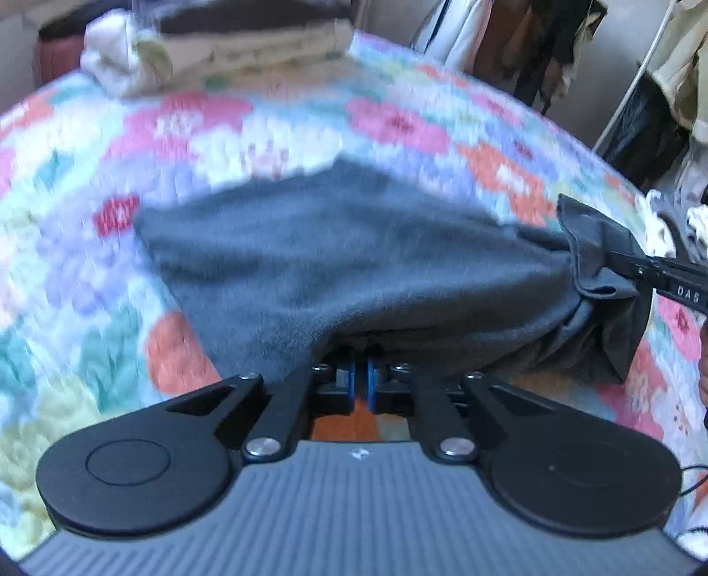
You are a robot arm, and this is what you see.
**Is the spot at pixel column 240, row 272 set back farther from the camera than the spot at pixel column 227, row 408? Reply YES or NO.**
YES.

**Camera-to-spot at pixel column 572, row 149 range? Answer in millimeters.**
That's 785 mm.

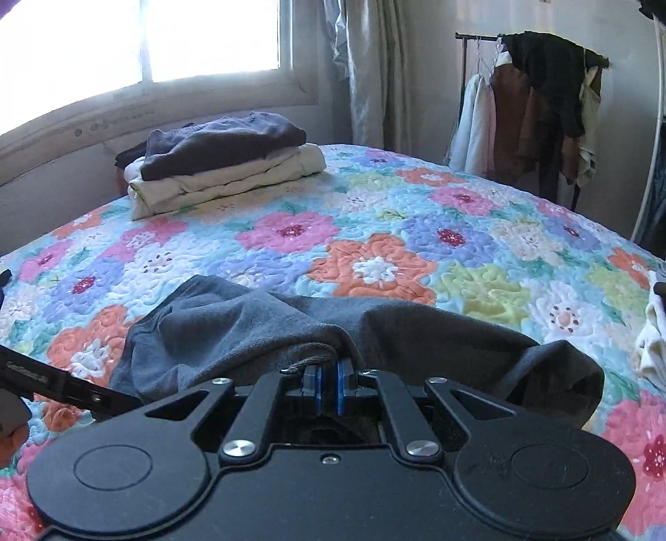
**Is the spot at pixel column 458, row 164 set back farther from the camera than the spot at pixel column 294, row 65? Reply YES or NO.**
NO.

**Camera-to-spot at pixel column 195, row 102 range? Answer in millimeters.**
That's 1049 mm.

